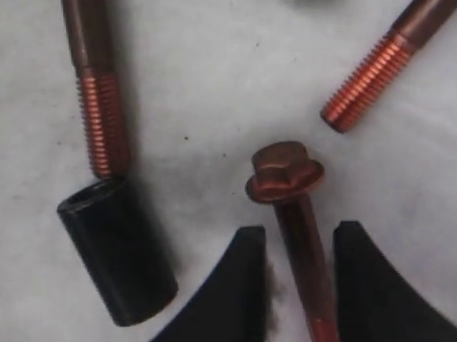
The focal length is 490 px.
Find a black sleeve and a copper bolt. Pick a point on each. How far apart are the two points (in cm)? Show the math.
Black sleeve: at (117, 251), depth ≈ 12.6 cm
Copper bolt: at (285, 173), depth ≈ 12.6 cm
Gap in the image plane ≈ 4.7 cm
Depth gap = 12.6 - 12.6 = 0.0 cm
Total distance = √(gap in the image plane² + depth gap²) = √(4.7² + 0.0²) = 4.7 cm
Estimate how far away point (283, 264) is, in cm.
14.8
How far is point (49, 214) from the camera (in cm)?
13.8
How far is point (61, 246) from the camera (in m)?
0.141
